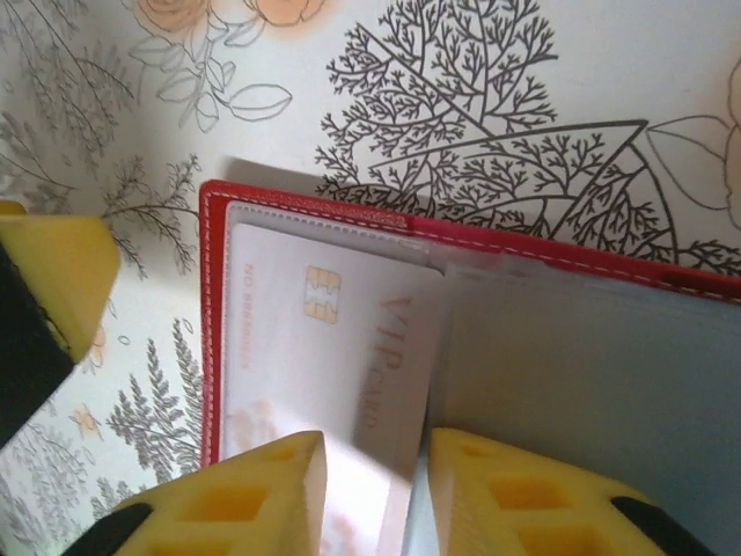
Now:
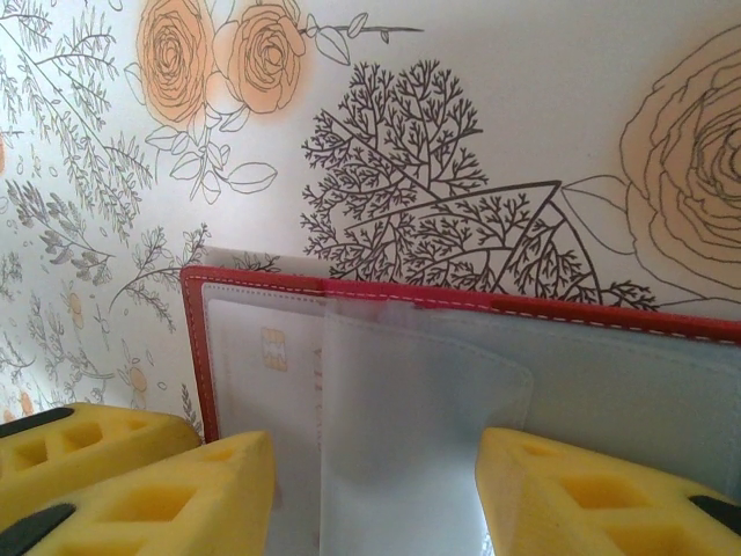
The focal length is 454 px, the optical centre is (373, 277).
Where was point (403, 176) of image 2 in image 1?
[450, 107]
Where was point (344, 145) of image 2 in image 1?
[380, 67]
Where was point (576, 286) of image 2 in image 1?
[648, 244]
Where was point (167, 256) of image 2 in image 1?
[144, 191]
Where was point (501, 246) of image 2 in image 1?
[563, 194]
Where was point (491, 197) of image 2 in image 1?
[557, 136]
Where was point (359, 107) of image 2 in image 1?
[405, 22]
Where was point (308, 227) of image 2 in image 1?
[324, 163]
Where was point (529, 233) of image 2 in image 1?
[599, 180]
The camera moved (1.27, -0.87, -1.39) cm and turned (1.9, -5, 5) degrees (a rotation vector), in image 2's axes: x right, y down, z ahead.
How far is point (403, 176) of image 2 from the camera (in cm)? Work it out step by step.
Match in image 1: (450, 107)
Lens distortion: small
Without the rotation = (450, 107) rotated by (-1.9, 5, -5) degrees = (476, 113)
Parallax in x = 476 - 403 = 73 px
Pixels from centre = 476 - 373 = 103 px
Depth = (focal length · move right - pixels from centre · move ahead) / parallax = (454 · 1.27 - 103 · (-1.39)) / 73 = (576.58 - (-143.17)) / 73 = 719.75 / 73 = 9.9 cm
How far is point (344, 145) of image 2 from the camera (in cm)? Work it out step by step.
Match in image 1: (380, 67)
Lens distortion: small
Without the rotation = (380, 67) rotated by (-1.9, 5, -5) degrees = (402, 83)
Parallax in y = 83 - 145 = -62 px
Pixels from centre = 83 - 277 = -194 px
Depth = (focal length · move down - pixels from centre · move ahead) / parallax = (454 · (-0.87) - (-194) · (-1.39)) / (-62) = (-394.98 - 269.66) / (-62) = -664.64 / (-62) = 10.7 cm
